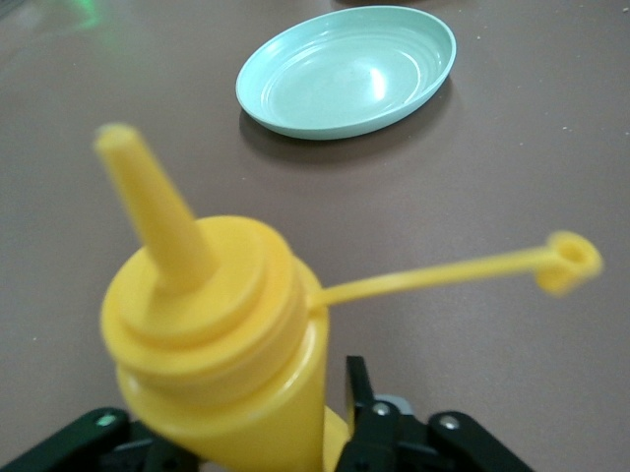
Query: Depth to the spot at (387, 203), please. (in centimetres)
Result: It's roughly 27 centimetres from the lens.
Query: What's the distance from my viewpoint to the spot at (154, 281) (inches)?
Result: Maybe 3 inches.
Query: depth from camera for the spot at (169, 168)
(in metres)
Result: About 0.34 metres.
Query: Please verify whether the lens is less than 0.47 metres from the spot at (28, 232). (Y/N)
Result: Y
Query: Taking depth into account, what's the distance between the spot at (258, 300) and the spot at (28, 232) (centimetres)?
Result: Around 36 centimetres.
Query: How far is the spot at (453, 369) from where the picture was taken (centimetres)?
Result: Estimated at 19 centimetres.
